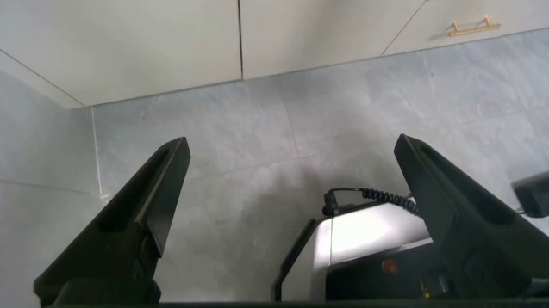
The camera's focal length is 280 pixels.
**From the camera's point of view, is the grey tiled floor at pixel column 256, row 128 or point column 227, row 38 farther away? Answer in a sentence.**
The grey tiled floor at pixel column 256, row 128, it's more distant.

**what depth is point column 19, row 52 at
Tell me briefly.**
Roughly 470 millimeters from the viewpoint.

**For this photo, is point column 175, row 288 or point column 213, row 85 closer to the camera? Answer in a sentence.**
Point column 175, row 288 is closest.

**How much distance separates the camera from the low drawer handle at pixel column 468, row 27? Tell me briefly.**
Depth: 734 millimeters.

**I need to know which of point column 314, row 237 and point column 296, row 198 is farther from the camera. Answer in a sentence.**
Point column 296, row 198 is further away.

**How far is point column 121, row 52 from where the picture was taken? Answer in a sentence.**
The camera is 528 millimeters from point column 121, row 52.

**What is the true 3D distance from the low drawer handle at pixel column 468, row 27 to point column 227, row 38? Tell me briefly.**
About 632 millimeters.

